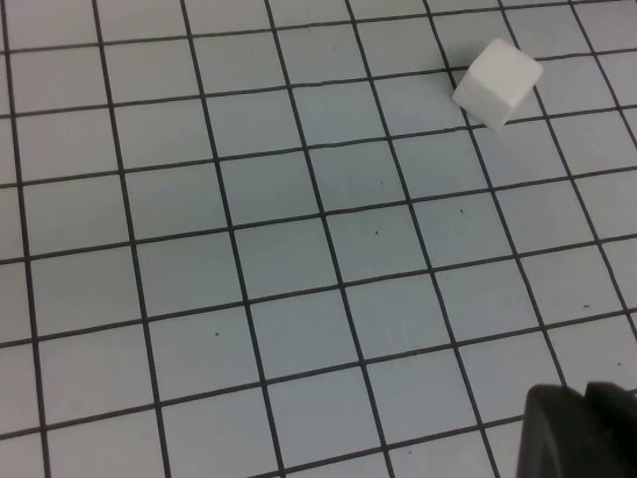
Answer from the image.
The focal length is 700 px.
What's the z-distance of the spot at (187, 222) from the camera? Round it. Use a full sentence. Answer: From the viewpoint of this photo, the spot at (187, 222) is 36cm away.
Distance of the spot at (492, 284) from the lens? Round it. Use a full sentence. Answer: The spot at (492, 284) appears at a camera distance of 37cm.
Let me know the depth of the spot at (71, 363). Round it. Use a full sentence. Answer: Seen from the camera, the spot at (71, 363) lies at a depth of 32cm.
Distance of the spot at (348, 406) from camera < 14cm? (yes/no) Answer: no
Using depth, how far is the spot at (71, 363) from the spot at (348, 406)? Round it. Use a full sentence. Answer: The actual distance between the spot at (71, 363) and the spot at (348, 406) is close to 13cm.
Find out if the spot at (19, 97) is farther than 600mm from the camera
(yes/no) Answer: no
